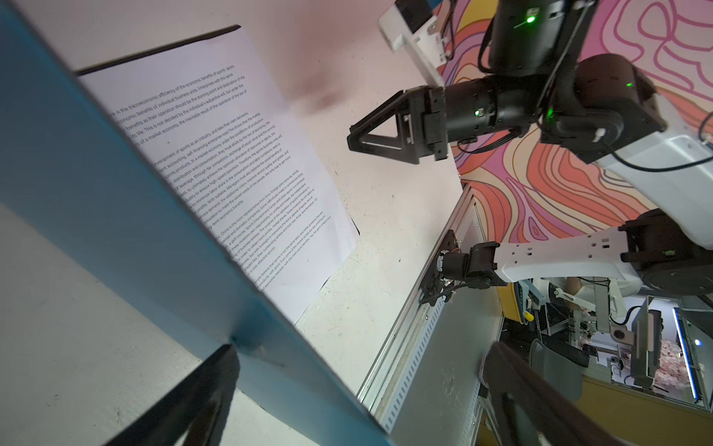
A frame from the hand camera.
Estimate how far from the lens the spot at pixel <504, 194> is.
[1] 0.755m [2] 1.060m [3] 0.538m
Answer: [1]
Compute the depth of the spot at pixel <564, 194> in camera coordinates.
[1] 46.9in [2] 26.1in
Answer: [2]
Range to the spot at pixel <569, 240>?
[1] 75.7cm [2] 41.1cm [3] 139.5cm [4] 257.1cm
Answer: [2]
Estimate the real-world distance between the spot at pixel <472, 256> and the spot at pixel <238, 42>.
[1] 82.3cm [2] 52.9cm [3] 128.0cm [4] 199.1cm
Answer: [2]
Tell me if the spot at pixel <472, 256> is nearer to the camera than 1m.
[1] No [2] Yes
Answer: [2]
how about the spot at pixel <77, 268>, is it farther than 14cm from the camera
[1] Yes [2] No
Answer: [1]
